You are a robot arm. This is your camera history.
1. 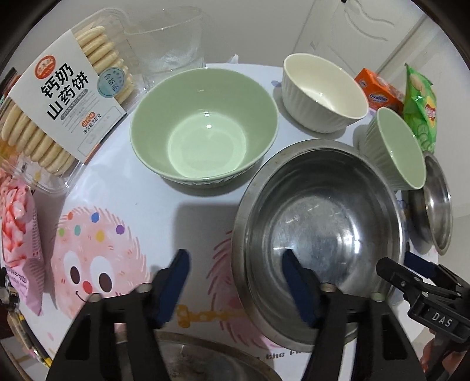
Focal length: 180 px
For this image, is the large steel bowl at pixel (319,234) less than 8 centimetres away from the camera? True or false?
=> false
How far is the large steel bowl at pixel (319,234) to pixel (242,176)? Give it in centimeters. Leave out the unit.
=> 9.8
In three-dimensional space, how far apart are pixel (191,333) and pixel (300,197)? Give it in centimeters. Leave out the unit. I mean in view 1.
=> 17.0
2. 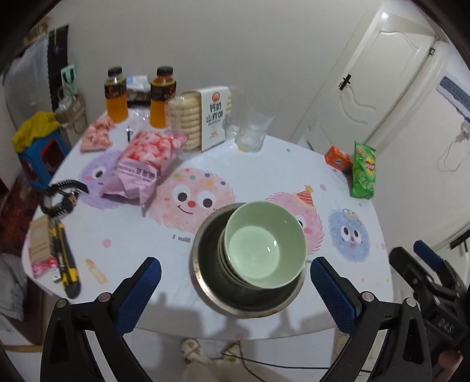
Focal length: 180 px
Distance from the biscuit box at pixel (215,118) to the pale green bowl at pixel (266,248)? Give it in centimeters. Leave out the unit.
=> 30.1
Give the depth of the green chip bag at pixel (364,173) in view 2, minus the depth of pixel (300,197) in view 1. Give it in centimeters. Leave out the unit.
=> 29.9
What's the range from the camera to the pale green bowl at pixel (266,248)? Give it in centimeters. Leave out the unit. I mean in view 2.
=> 26.5
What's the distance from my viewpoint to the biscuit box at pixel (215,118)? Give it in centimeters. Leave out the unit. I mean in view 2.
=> 37.4
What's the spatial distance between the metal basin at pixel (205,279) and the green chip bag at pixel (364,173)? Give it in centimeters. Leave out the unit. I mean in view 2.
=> 55.0
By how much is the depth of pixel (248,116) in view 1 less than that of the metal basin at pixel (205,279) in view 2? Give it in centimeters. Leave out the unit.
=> 5.1
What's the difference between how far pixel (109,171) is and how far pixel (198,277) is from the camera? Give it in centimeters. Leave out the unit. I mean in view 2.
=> 9.4
